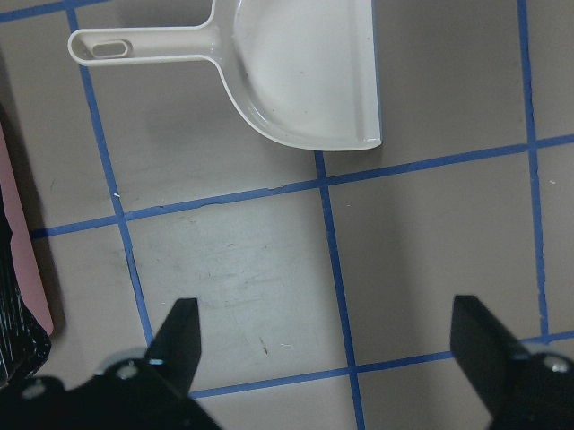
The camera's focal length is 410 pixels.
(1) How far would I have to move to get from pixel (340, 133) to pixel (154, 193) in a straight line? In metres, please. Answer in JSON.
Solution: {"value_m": 0.22}
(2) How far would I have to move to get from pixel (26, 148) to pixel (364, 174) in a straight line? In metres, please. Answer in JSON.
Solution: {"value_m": 0.38}
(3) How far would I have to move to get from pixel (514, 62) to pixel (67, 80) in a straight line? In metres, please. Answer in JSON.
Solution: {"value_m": 0.50}
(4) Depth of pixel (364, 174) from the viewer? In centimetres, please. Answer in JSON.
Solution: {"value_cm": 47}
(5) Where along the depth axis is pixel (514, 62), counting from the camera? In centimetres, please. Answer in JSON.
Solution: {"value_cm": 47}
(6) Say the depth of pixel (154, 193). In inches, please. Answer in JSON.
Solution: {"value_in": 19}
